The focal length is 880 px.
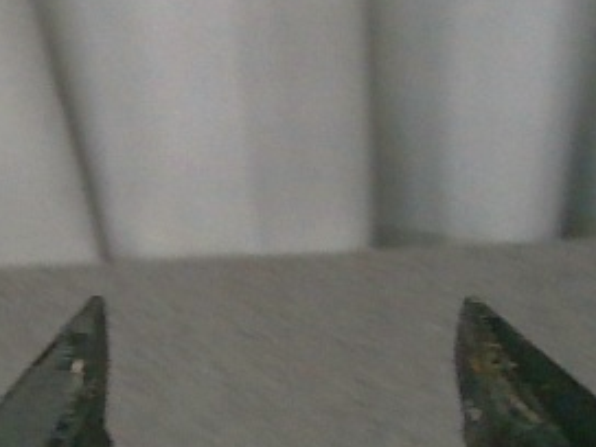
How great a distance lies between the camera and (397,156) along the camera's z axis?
1.782 ft

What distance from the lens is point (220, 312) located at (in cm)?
51.7

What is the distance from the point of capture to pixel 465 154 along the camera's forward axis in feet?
1.712

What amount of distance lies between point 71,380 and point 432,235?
0.501 meters

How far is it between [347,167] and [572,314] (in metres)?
0.147

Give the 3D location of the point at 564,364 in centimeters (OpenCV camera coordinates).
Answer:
(13.7, 7.2, 48.3)

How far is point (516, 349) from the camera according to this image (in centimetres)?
9.3

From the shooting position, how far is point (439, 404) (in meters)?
0.466

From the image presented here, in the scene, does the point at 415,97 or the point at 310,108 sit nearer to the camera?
the point at 310,108

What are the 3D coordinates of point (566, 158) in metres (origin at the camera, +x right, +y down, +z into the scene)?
(0.153, -0.039, 0.523)

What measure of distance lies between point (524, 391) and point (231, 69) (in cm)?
38.3

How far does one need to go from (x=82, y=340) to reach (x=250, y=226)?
17.44 inches

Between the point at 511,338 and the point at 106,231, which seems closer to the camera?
the point at 511,338

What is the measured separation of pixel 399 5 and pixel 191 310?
21.1 cm

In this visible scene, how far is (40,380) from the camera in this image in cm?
8.3

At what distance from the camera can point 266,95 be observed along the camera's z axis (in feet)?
1.528

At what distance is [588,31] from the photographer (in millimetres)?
477

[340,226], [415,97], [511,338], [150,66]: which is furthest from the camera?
[340,226]

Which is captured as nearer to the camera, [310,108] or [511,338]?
[511,338]

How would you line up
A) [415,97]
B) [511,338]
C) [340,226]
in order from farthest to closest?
[340,226], [415,97], [511,338]

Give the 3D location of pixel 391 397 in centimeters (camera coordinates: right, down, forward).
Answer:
(4.6, 8.8, 47.0)

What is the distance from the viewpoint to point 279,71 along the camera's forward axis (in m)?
0.458

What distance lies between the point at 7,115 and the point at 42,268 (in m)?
0.119
